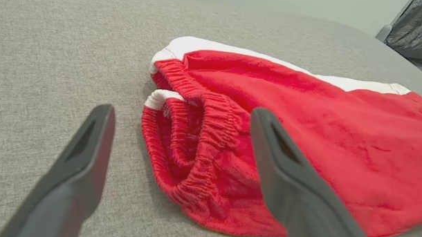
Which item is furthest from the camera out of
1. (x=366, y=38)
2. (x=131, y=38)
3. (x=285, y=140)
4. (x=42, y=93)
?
(x=366, y=38)

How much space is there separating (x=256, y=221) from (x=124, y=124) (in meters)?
0.098

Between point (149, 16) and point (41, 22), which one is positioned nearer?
point (41, 22)

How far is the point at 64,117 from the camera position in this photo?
0.645 feet

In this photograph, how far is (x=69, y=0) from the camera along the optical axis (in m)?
0.308

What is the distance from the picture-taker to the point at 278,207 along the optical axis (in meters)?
0.084

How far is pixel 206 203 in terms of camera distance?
184 millimetres

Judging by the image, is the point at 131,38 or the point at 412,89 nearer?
the point at 131,38

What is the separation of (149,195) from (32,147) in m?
0.069

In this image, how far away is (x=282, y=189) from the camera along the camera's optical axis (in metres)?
0.081

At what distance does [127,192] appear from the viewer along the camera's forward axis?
0.594 ft

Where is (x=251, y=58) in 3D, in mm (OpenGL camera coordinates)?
(30, 45, -256)

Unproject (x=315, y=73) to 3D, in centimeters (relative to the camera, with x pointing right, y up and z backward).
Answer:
(11.2, 5.0, -38.3)

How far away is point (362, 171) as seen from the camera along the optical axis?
0.245 meters

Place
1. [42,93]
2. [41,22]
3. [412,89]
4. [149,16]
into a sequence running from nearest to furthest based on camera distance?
[42,93] → [41,22] → [149,16] → [412,89]

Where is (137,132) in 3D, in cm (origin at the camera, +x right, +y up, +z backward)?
(-4.7, -0.9, -21.2)

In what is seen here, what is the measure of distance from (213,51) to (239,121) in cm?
7.4

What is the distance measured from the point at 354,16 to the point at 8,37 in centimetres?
106.2

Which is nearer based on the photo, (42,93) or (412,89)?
(42,93)

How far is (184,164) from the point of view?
185 millimetres

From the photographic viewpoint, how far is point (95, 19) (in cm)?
29.2

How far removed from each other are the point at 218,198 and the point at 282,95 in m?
0.103

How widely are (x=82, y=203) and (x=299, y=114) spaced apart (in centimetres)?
20.3
